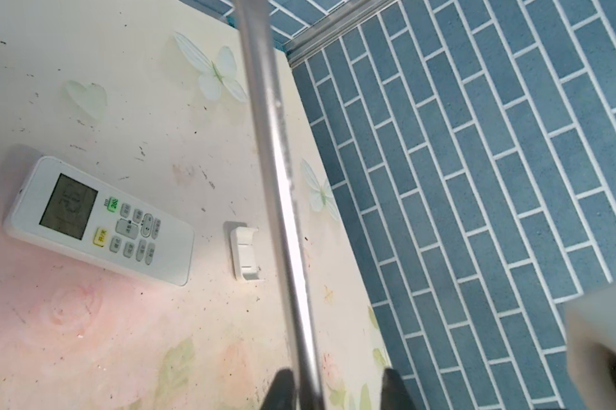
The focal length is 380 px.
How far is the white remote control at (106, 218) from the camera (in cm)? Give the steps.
Physical size ≈ 5.4 cm
Endpoints: (91, 262), (117, 190)
Size in pixels = √((117 − 91)² + (262 − 190)²) = 77 px
Distance from the camera = focal length × physical size ÷ size in pixels = 380 × 5.4 ÷ 77 = 26.6 cm
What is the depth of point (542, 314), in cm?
56.7
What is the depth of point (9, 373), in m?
0.214
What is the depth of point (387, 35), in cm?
67.6
